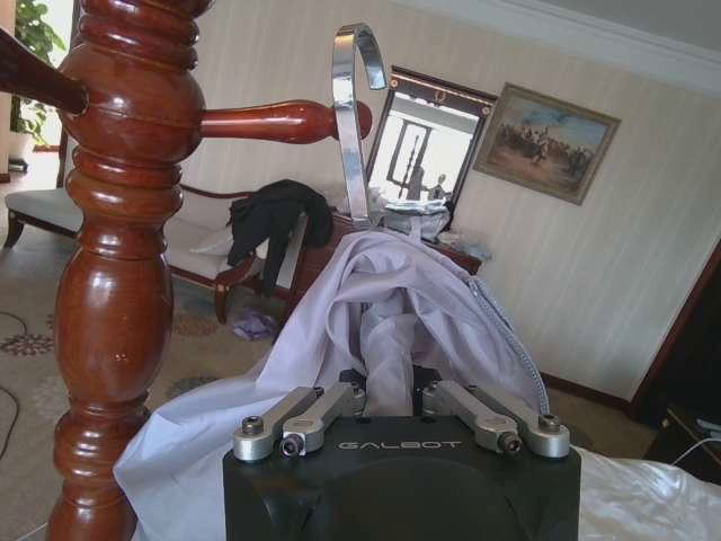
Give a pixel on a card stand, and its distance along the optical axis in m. I can't answer that: there isn't a card stand in the photo.
how far between the red-brown wooden stand located at [113, 282] and the spot at [80, 369] distance from the red-brown wooden stand located at [113, 282] to the spot at [80, 369] is roughly 0.07 m
what depth is the spot at [109, 194] at In camera coordinates, the spot at [109, 194] has a depth of 0.29 m.
From where this photo was taken, how far away is the spot at [657, 330]? In this image, the depth of the spot at [657, 330] is roughly 3.35 m.
